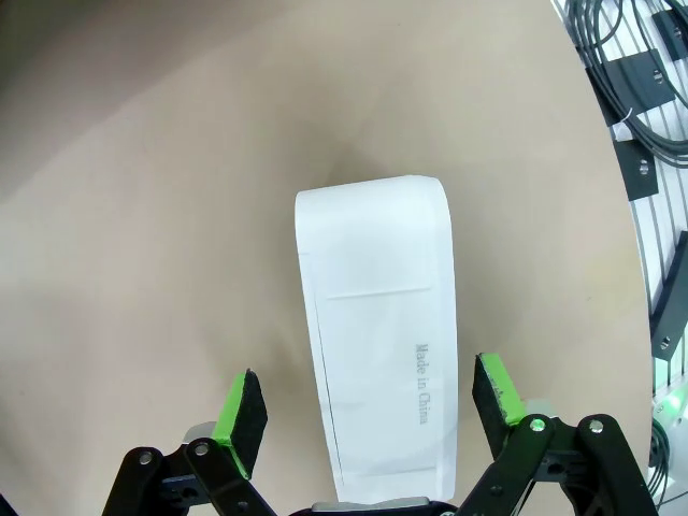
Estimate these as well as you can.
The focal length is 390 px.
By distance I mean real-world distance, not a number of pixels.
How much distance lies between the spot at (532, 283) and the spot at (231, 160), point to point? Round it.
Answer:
Measured point to point, the spot at (532, 283) and the spot at (231, 160) are 7 inches apart.
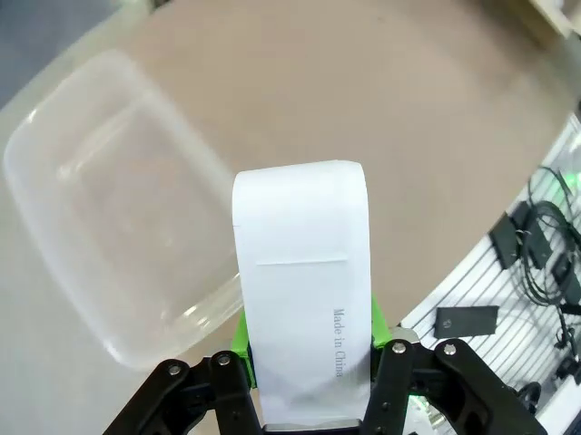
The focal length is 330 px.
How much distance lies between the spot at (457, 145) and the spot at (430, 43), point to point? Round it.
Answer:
Measured point to point, the spot at (457, 145) and the spot at (430, 43) are 7 inches apart.
